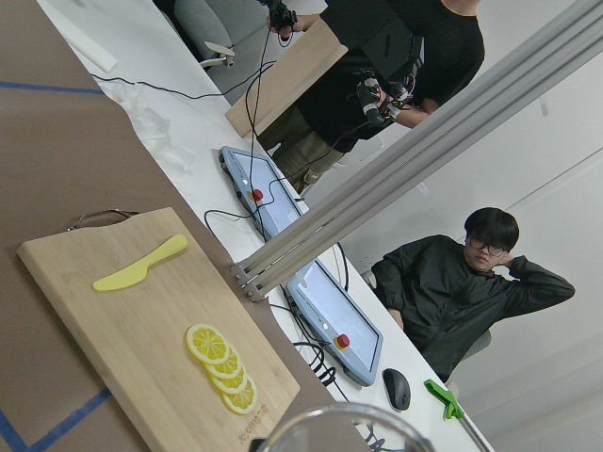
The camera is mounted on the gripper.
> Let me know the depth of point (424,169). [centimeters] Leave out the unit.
56.1
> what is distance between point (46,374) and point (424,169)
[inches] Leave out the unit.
18.6
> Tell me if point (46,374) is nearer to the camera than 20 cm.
No.
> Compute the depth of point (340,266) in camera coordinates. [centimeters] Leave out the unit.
129.1
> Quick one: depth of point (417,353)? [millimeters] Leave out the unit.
1356
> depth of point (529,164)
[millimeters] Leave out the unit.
2252
